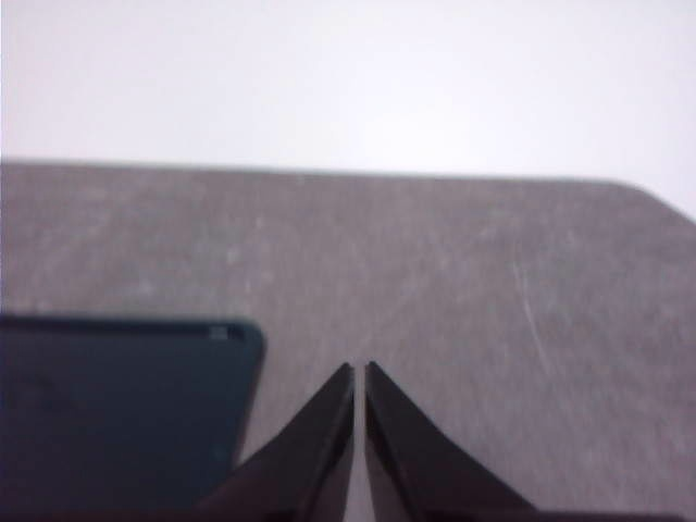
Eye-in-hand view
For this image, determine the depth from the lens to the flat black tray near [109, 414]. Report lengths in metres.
0.291
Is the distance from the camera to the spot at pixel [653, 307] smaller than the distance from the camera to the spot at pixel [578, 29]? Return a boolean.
True
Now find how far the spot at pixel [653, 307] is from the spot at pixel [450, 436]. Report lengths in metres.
0.267
